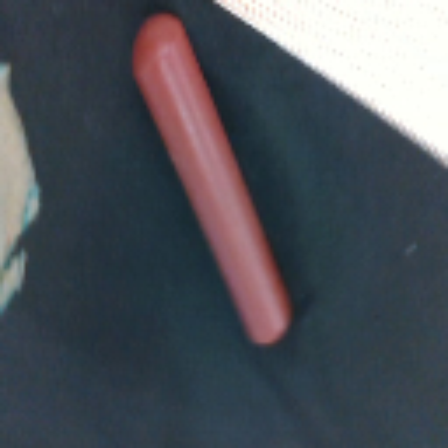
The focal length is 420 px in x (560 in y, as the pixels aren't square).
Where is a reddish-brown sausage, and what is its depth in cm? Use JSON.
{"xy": [211, 176], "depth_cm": 14.4}
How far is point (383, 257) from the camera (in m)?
0.16
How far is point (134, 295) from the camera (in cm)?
17.3
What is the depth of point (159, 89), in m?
0.14
